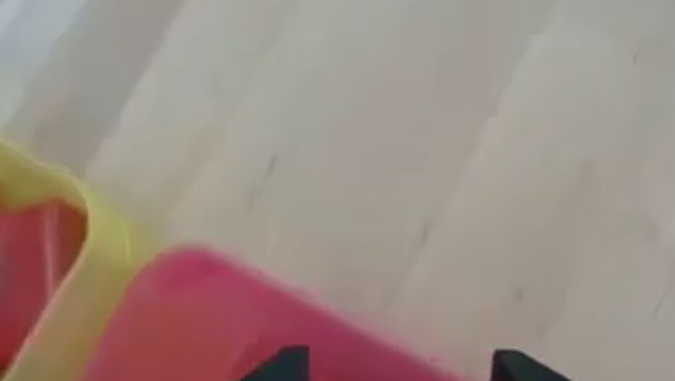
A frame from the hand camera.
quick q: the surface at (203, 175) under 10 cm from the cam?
nope
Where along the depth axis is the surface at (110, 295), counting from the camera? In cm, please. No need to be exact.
21 cm
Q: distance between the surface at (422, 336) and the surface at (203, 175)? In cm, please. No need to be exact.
10 cm
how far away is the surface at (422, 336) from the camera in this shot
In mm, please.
225 mm
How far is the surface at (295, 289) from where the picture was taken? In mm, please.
242 mm
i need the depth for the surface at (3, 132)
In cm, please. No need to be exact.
30 cm
